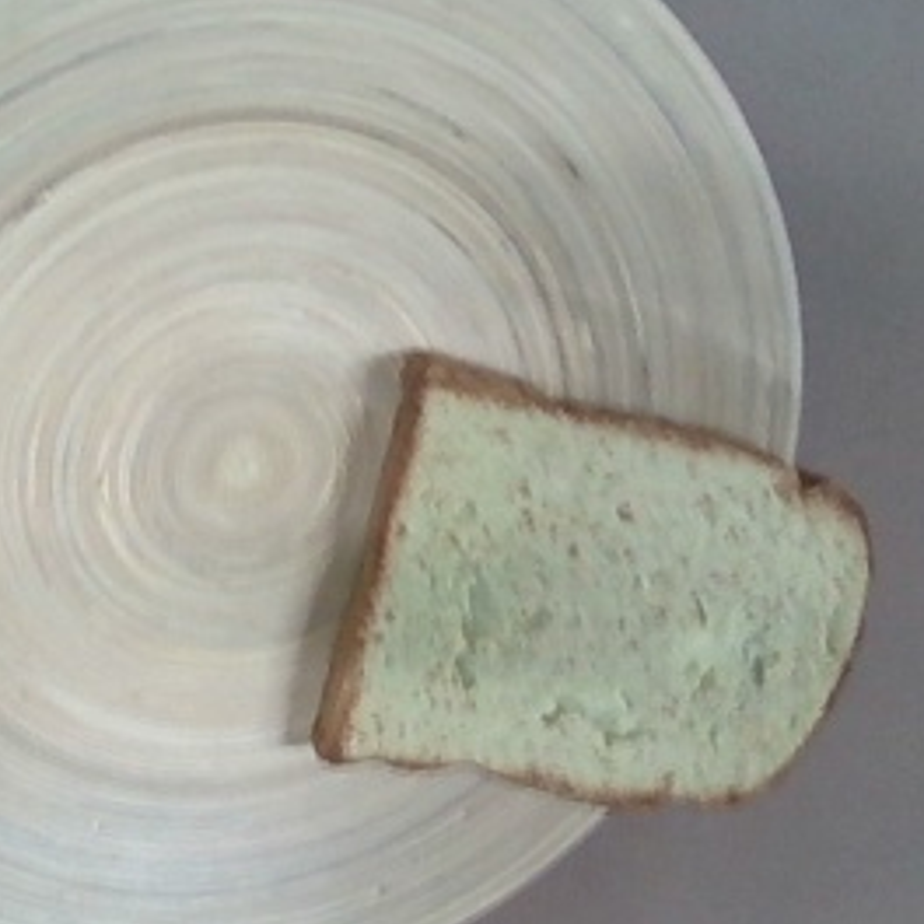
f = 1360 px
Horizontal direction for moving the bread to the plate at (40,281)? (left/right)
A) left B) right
A) left
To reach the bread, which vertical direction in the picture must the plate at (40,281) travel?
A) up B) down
B) down
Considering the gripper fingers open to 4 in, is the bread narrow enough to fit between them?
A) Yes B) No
B) No
